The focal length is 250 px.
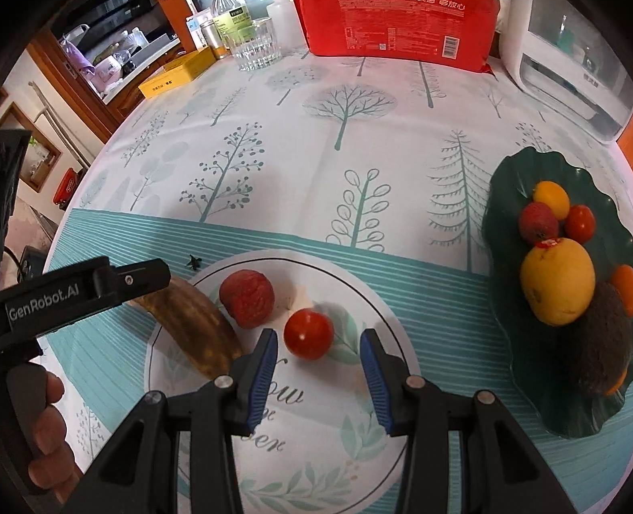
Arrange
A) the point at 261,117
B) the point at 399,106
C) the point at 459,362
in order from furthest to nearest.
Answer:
the point at 261,117, the point at 399,106, the point at 459,362

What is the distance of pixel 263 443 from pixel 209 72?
57.9 centimetres

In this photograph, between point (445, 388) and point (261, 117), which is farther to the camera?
point (261, 117)

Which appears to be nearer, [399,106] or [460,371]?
[460,371]

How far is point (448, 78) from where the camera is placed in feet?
0.755

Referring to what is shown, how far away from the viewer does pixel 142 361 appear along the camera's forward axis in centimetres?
15.2

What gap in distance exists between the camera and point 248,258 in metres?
0.169

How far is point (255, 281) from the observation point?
13.3cm

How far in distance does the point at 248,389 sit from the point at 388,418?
4.8cm

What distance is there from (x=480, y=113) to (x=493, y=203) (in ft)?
0.532

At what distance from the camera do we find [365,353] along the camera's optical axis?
0.107m

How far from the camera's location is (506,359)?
0.112 meters

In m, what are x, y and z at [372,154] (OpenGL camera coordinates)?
(0.046, 0.085, -0.188)

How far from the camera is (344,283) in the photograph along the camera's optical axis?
0.151 meters

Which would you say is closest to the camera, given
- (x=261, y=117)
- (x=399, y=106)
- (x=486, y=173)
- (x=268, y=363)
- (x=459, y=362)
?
(x=268, y=363)

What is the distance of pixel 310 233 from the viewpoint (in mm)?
168

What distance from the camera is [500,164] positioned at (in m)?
0.135

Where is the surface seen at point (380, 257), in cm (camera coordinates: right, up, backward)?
(4.1, 0.0, -15.3)

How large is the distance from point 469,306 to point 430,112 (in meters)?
0.196

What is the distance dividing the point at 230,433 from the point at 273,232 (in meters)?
0.135

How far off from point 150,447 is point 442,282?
0.165 m

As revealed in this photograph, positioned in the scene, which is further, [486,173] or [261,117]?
[261,117]

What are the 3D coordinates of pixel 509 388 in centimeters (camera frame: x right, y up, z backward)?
(12.4, -8.1, -10.3)
